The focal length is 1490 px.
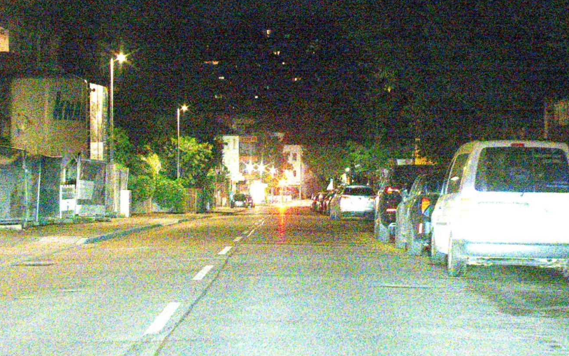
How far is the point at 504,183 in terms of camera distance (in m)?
18.8

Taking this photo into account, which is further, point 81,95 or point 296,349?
point 81,95

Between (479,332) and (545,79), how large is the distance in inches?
1078

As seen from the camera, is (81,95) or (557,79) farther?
(81,95)

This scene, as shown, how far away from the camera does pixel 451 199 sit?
845 inches

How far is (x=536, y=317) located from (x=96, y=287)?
5.38 meters

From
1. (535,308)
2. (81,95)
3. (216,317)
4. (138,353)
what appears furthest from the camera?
(81,95)

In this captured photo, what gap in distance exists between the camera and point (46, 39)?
72.6 metres

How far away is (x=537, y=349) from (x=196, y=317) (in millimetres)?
3516

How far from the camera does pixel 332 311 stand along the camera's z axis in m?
14.3

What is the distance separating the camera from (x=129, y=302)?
1527 cm

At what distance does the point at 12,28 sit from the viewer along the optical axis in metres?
66.9

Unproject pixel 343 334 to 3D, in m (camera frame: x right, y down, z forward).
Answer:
(0.50, 1.31, 12.58)

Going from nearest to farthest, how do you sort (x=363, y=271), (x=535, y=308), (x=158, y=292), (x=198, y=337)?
(x=198, y=337) → (x=535, y=308) → (x=158, y=292) → (x=363, y=271)

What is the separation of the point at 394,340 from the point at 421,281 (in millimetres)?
5984

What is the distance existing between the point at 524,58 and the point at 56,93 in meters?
19.0

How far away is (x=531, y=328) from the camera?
13192 mm

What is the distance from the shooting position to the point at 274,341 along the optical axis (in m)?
11.9

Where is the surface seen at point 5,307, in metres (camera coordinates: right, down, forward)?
(-2.78, 1.28, 14.92)

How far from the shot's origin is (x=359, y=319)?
541 inches

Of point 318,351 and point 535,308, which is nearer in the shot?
point 318,351

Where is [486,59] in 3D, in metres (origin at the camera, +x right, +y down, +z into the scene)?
(5.01, -2.93, 36.89)

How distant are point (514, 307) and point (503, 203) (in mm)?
3884
